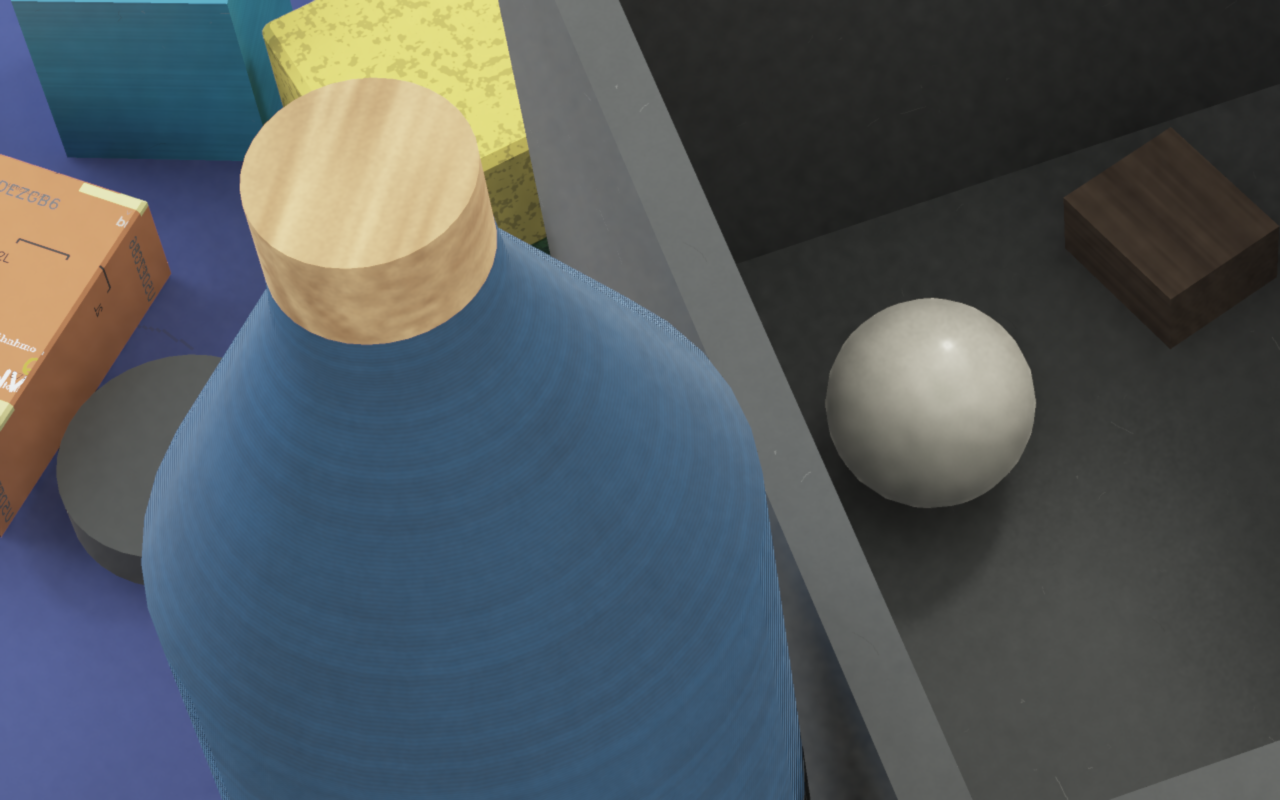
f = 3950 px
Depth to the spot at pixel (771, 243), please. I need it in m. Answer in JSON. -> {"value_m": 0.859}
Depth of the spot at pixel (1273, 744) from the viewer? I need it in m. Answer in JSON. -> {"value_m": 0.590}
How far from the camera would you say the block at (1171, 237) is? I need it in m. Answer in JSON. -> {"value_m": 0.831}
